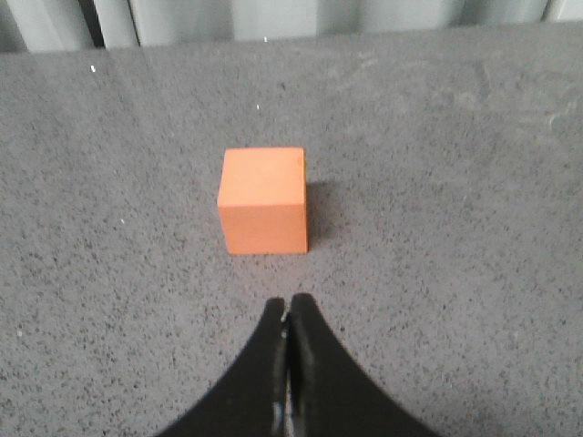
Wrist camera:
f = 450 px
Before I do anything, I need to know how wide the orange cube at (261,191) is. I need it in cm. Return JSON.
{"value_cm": 6.0}
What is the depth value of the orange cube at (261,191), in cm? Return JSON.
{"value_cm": 31.2}
